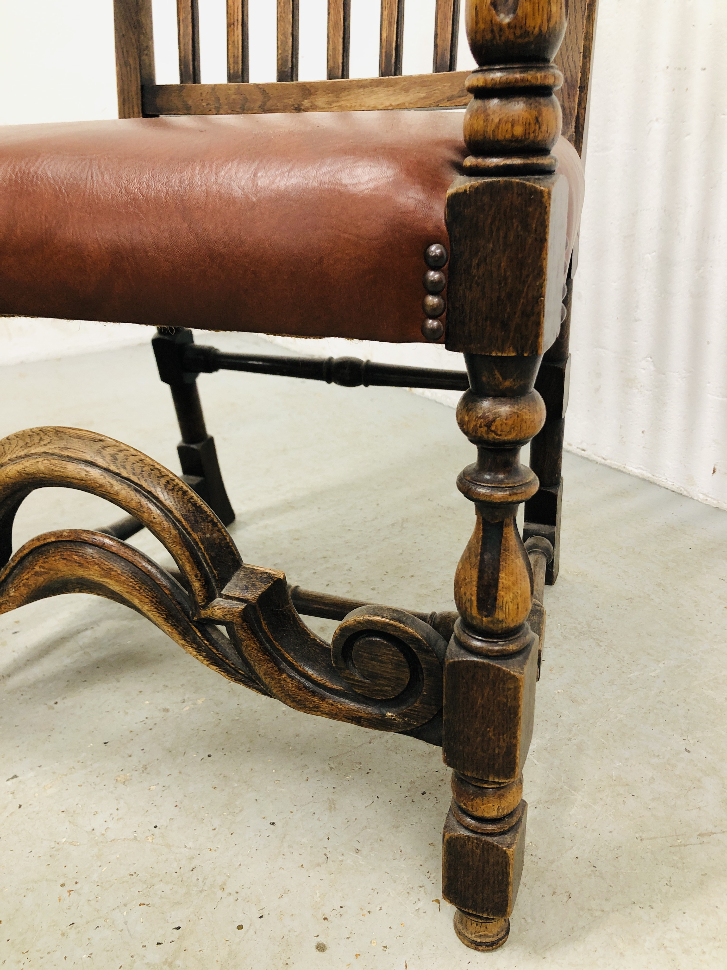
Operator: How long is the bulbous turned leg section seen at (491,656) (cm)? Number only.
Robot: 36.3
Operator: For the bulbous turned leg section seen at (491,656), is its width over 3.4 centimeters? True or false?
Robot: true
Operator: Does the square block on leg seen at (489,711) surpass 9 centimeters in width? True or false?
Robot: false
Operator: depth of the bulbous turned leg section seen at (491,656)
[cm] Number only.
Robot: 74.0
